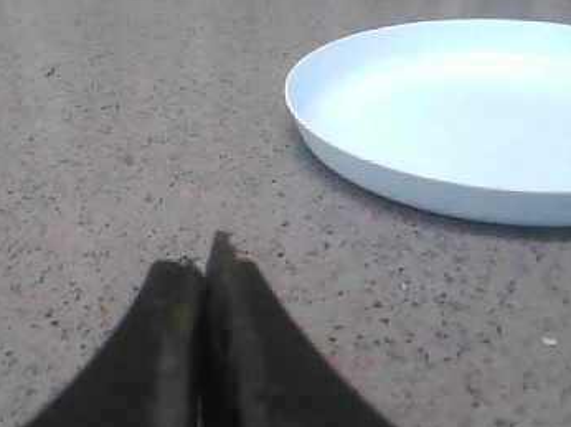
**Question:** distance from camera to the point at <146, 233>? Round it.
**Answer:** 0.29 m

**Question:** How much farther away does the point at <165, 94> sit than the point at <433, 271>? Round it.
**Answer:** 0.13 m

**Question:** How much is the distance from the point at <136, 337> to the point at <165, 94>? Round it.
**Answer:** 0.32 m

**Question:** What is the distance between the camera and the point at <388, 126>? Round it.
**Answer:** 0.37 m

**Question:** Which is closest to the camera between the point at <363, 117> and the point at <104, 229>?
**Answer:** The point at <104, 229>

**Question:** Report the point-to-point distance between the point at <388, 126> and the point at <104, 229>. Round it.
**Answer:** 0.14 m

